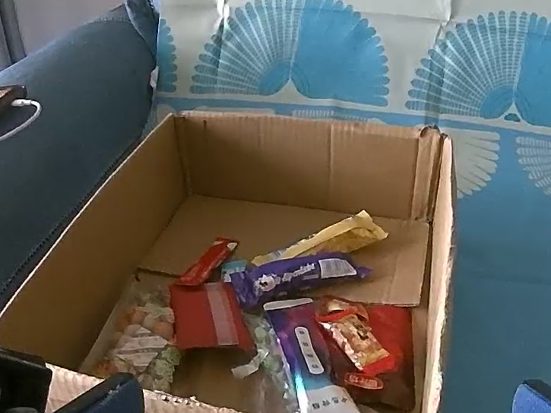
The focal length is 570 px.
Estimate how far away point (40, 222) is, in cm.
55.9
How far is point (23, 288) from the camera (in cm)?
35.2
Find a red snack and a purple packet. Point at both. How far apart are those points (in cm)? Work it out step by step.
Red snack: at (206, 312), depth ≈ 44.2 cm
Purple packet: at (282, 277), depth ≈ 47.8 cm
Gap in the image plane ≈ 6.3 cm
Depth gap = 47.8 − 44.2 = 3.6 cm
Total distance = √(gap in the image plane² + depth gap²) = √(6.3² + 3.6²) = 7.3 cm
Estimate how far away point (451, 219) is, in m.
0.413
